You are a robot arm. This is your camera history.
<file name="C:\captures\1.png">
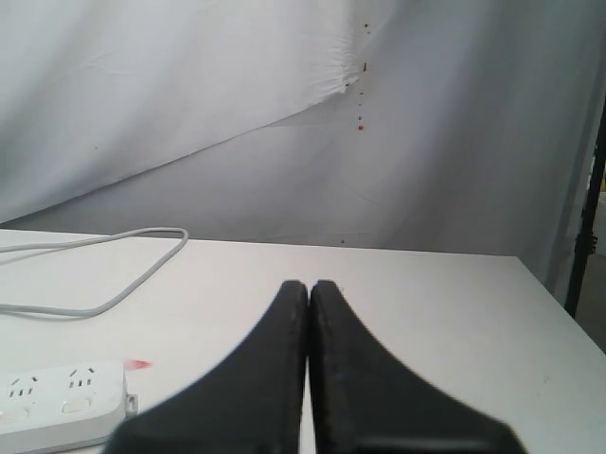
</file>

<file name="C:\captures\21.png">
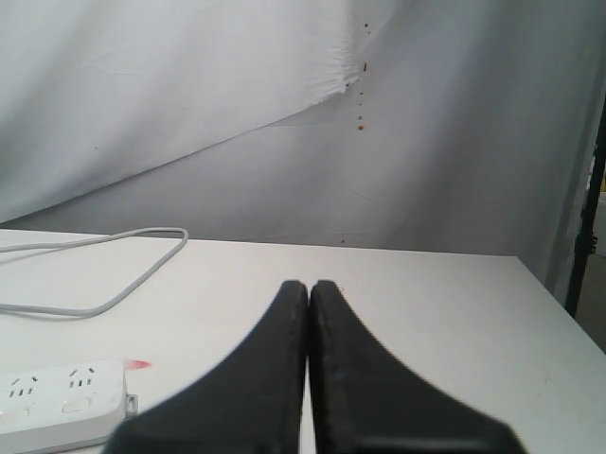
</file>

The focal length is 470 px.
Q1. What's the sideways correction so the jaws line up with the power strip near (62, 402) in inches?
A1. Maybe 6.9 in left.

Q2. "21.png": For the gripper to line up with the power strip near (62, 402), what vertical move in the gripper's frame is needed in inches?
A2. 7.2 in down.

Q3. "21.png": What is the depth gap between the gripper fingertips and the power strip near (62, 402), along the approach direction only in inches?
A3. Estimated 6.9 in.

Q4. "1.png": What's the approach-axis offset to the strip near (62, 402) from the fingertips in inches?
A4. About 6.9 in along the axis.

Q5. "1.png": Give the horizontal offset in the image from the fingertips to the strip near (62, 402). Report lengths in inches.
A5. Roughly 6.9 in left for the strip near (62, 402).

